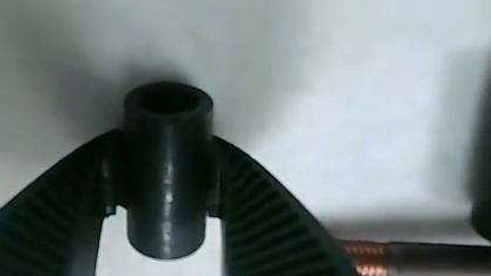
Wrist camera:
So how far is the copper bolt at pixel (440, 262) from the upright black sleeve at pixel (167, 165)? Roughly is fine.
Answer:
approximately 9 cm
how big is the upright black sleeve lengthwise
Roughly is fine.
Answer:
approximately 4 cm
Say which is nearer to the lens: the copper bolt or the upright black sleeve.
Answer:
the upright black sleeve
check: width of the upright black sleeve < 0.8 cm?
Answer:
no
